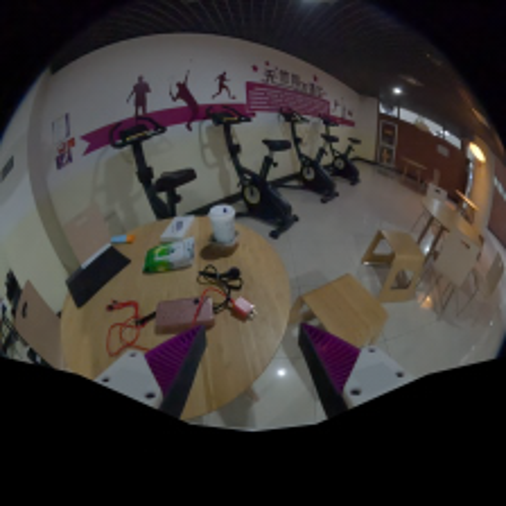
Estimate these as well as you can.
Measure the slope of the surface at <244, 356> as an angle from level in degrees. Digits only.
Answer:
0
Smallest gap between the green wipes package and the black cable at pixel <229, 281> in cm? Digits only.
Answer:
5
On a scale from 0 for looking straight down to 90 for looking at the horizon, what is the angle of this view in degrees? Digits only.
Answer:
51
